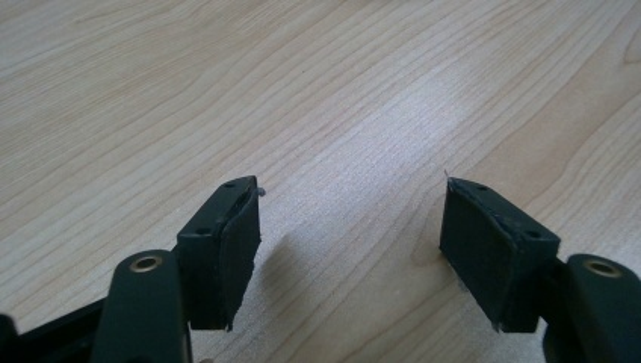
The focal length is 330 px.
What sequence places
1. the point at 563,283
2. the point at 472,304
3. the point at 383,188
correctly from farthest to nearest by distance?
the point at 383,188 → the point at 472,304 → the point at 563,283

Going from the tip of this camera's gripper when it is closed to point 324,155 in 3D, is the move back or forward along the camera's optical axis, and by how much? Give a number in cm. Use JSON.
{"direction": "forward", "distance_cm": 1.8}

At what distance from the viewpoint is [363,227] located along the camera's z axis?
0.379 ft

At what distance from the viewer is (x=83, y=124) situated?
15.2 cm

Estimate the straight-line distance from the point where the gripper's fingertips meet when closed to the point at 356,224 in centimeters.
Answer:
0.9

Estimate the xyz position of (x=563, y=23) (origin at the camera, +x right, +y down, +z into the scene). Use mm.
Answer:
(114, -75, 153)

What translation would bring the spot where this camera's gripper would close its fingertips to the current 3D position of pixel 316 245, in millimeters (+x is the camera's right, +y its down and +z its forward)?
(-11, 15, 0)

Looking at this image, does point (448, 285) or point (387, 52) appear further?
point (387, 52)

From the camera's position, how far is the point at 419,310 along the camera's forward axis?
0.101m

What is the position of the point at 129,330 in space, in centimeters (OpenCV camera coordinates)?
(-3.0, 2.3, 5.1)

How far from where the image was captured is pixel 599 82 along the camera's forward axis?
0.135 m

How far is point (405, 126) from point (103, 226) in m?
0.125

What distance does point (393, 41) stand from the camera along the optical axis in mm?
159

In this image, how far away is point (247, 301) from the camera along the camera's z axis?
107 millimetres

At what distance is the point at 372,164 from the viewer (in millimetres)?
127

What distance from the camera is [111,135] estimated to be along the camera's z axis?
0.481ft

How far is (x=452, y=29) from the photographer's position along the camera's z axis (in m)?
0.159

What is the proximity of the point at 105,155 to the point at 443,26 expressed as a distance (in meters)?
0.168

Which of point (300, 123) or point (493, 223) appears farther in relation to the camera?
point (300, 123)

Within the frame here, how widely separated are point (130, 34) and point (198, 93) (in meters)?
0.069

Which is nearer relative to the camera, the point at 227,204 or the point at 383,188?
the point at 227,204

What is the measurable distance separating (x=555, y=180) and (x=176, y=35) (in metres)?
0.191

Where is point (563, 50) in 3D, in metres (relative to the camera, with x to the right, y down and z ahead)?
(0.109, -0.059, 0.146)

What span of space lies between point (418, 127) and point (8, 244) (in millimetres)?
166

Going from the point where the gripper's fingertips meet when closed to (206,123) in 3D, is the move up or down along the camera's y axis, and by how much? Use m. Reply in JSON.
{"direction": "up", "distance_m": 0.033}

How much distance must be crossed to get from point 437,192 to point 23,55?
0.750 ft

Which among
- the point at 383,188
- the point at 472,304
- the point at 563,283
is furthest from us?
the point at 383,188
